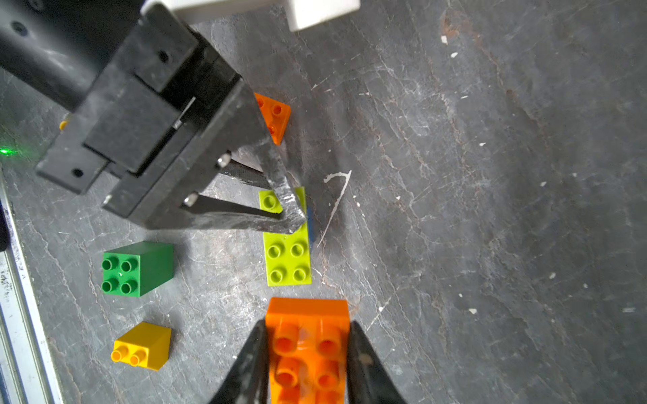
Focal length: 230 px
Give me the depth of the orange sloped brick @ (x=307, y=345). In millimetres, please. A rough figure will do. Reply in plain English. About 82 mm from the camera.
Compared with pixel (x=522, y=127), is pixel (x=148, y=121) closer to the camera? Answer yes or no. Yes.
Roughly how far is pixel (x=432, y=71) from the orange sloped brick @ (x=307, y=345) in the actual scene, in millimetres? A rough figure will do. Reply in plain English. Estimated: 211 mm.
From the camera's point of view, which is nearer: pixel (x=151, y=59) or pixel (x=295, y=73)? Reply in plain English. Pixel (x=151, y=59), it seems.
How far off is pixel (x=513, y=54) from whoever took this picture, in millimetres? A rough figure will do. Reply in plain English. 183 mm or so.
